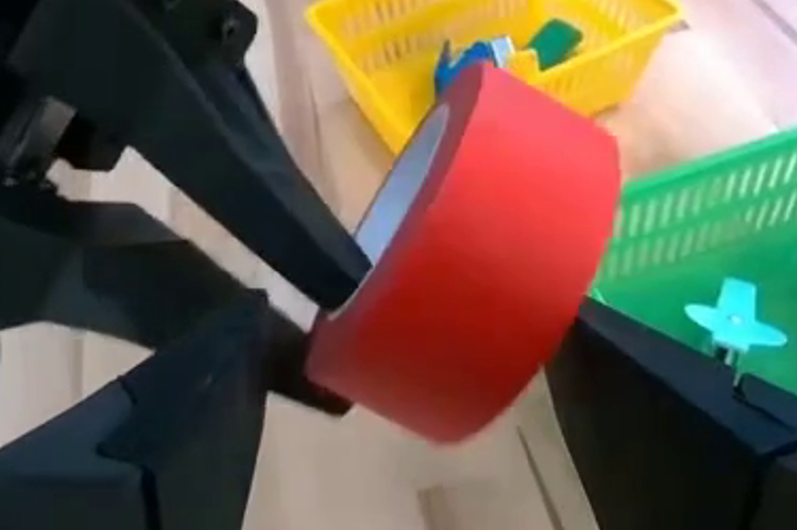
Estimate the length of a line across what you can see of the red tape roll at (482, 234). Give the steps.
Physical size: about 5.4 cm
Edges: (390, 418), (554, 102)
Apparent size = sqrt((554 - 390)^2 + (418 - 102)^2) = 356 px
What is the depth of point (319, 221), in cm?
11.6
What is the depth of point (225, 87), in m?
0.13
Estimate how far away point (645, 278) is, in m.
0.29
